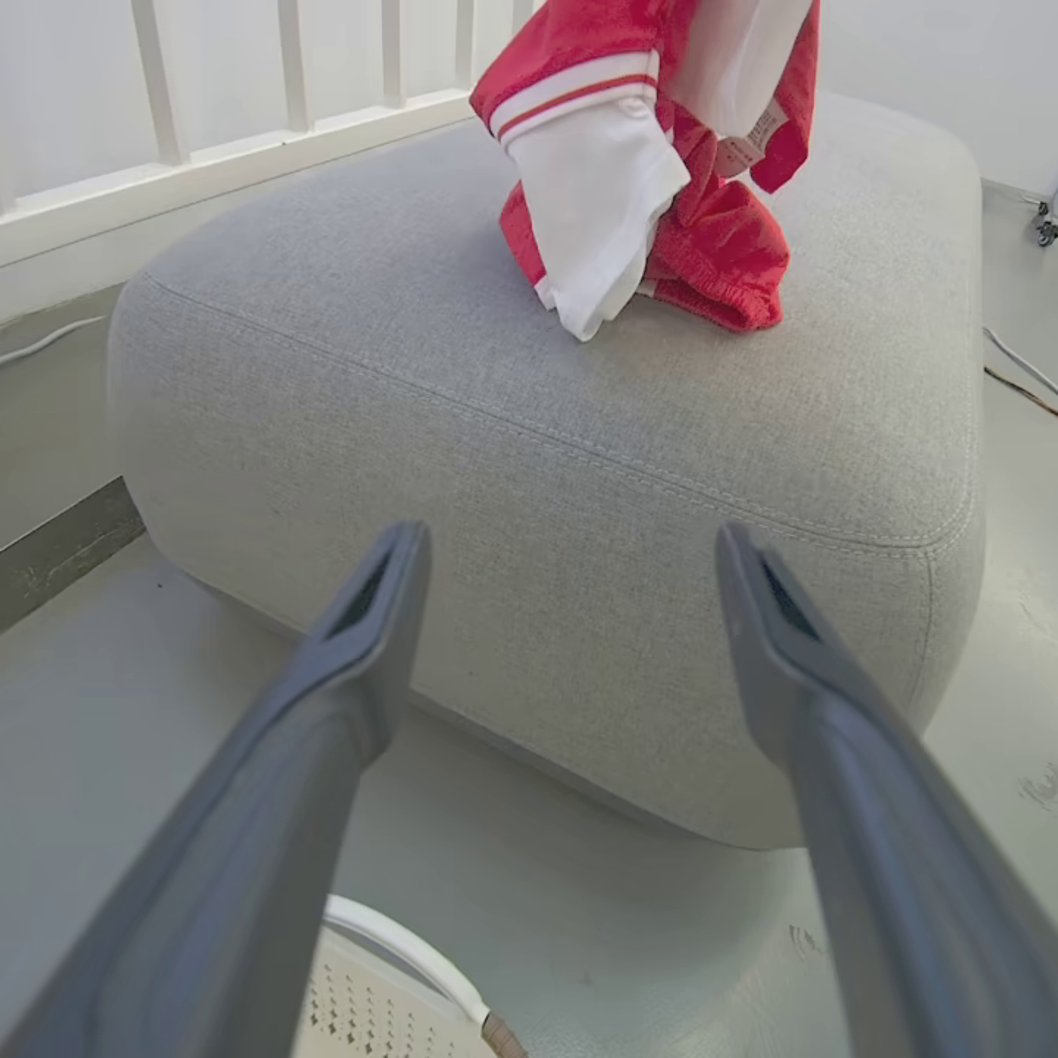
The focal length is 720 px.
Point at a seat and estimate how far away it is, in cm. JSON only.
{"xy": [550, 484], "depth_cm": 34.6}
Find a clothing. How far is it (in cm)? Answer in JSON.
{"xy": [709, 250], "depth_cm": 37.3}
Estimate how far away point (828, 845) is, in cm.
7.2
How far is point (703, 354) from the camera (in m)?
0.372
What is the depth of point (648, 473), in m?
0.337
